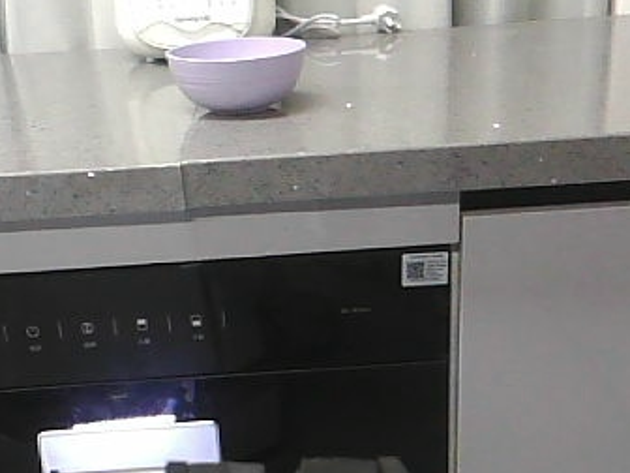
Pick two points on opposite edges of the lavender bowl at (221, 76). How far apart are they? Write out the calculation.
Physical size ≈ 11.5 cm
Edge pixels: (174, 80), (298, 72)
Size in pixels = √((298 - 174)² + (80 - 72)²) = 124 px
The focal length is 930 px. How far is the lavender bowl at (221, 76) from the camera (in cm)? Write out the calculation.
Distance from the camera = focal length · physical size / size in pixels = 930 · 11.5 / 124 = 86.2 cm
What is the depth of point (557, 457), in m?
0.86
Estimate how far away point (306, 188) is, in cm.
75.4
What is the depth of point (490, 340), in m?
0.82
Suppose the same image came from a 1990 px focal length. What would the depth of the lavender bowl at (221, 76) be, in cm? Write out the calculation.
Distance from the camera = focal length · physical size / size in pixels = 1990 · 11.5 / 124 = 184.6 cm
